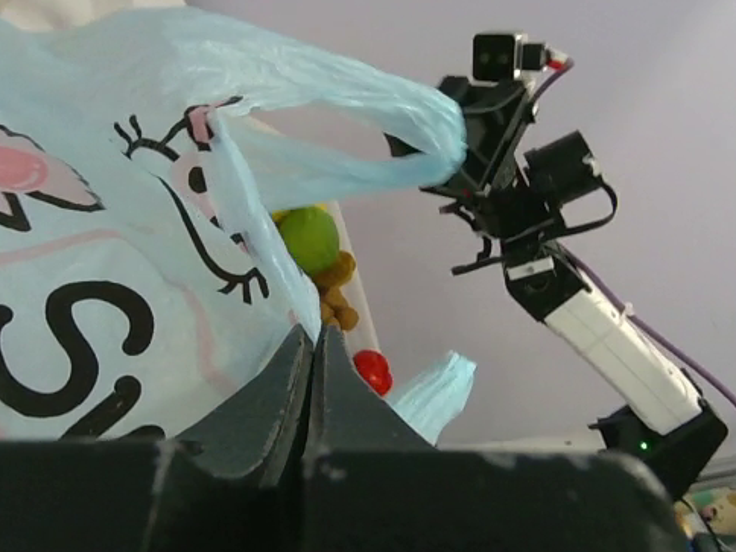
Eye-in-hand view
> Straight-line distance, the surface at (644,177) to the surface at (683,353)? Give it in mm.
255
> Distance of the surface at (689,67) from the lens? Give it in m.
0.808
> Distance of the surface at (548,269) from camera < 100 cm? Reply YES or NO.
YES
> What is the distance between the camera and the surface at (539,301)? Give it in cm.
55.3
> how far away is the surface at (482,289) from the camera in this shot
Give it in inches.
36.9
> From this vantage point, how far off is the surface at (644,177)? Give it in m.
0.853
